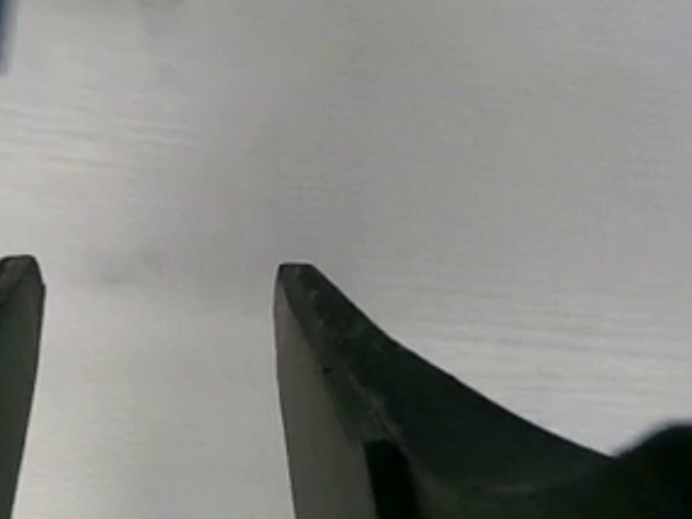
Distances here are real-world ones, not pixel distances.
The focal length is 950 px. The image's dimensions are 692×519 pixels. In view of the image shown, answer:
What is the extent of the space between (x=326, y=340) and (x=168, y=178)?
161 millimetres

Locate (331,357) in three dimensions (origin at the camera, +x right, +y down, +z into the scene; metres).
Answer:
(-0.002, 0.010, 0.103)

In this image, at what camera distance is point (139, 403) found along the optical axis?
0.993 feet

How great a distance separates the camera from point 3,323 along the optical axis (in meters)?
0.123

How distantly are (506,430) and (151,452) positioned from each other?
248 mm

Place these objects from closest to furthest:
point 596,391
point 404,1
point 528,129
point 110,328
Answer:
point 404,1
point 528,129
point 110,328
point 596,391

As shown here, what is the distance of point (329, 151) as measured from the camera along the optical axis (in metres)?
0.259

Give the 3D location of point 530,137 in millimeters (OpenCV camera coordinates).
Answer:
(48, -33, 261)

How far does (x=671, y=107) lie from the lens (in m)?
0.260

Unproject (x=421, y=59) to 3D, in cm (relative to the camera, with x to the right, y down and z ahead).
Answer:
(1.9, -5.2, 24.6)

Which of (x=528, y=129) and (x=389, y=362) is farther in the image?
(x=528, y=129)

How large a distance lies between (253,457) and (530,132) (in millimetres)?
139

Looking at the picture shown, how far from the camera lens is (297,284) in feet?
0.426

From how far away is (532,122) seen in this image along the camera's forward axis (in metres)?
0.259

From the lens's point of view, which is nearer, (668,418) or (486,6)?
(486,6)

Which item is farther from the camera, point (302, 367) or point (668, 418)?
point (668, 418)

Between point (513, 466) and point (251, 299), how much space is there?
0.214m

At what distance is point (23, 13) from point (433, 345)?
15.5cm

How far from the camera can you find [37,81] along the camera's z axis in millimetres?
240

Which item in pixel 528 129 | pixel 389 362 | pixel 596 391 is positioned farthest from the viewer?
pixel 596 391

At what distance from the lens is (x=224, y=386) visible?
301 mm

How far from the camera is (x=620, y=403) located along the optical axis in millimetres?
315

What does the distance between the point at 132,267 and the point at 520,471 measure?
21.6cm
